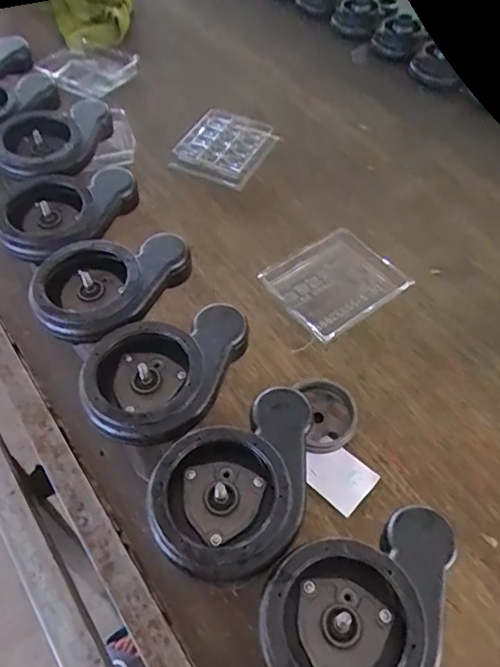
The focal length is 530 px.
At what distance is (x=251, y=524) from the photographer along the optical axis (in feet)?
1.409

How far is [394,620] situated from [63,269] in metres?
0.463

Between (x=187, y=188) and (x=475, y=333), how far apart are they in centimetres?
53.0

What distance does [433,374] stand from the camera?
73.0 cm

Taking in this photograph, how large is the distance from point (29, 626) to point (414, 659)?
1149 millimetres

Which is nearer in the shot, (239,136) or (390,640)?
(390,640)

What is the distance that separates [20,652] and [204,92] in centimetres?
135.5

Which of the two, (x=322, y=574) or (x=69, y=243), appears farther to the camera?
(x=69, y=243)

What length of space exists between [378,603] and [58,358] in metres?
0.506

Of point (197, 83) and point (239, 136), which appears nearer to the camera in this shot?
point (239, 136)

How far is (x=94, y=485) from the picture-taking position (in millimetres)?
635

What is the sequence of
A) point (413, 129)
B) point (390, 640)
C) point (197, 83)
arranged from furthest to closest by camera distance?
1. point (197, 83)
2. point (413, 129)
3. point (390, 640)

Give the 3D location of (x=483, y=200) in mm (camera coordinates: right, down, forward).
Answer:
(426, -243, 976)

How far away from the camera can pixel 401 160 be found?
105.0 centimetres

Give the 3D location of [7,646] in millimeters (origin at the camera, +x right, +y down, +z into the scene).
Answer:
(-544, 701, 1198)

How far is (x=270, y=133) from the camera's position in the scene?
3.404 feet

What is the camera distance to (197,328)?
0.530 meters

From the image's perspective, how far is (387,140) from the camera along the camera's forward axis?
1.099 m

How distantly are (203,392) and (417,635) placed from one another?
0.808 feet

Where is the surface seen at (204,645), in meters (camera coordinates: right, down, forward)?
(-0.046, 0.314, 0.538)

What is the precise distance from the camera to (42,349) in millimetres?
736

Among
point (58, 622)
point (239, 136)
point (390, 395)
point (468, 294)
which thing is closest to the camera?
point (58, 622)

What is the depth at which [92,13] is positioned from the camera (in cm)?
143.1
